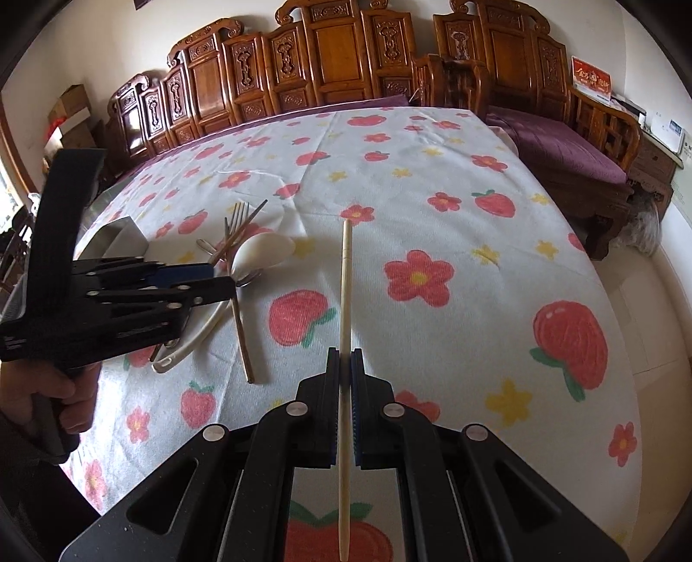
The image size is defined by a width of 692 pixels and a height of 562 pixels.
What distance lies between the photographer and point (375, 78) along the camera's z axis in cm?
90.0

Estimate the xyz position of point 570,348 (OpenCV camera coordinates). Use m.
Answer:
(0.169, 0.043, 0.142)

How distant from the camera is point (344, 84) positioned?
3.090ft

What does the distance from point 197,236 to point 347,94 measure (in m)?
1.09

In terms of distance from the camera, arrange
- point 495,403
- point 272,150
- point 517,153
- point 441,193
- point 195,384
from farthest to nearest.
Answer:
point 517,153 → point 272,150 → point 441,193 → point 195,384 → point 495,403

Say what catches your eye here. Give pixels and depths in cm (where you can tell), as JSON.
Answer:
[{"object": "purple-cushioned bench", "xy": [558, 146]}, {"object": "ladle", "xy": [264, 250], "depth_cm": 21.7}, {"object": "cream chopstick", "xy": [344, 276]}, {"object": "grey box", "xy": [116, 240]}]

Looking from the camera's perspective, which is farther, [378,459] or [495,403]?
[495,403]

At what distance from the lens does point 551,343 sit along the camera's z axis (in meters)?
0.15

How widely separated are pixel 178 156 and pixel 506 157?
81.0 cm

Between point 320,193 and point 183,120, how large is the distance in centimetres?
148.6

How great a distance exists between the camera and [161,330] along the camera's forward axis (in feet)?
0.37

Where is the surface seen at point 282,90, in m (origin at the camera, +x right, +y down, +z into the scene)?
(-0.298, -0.963, 0.982)

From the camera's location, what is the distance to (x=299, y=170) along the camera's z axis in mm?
346

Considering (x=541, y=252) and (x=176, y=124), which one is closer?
(x=541, y=252)

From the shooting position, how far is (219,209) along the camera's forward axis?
322mm

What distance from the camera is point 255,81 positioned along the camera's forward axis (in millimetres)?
953

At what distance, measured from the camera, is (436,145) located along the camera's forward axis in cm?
34.9

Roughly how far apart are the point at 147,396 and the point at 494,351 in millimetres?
275
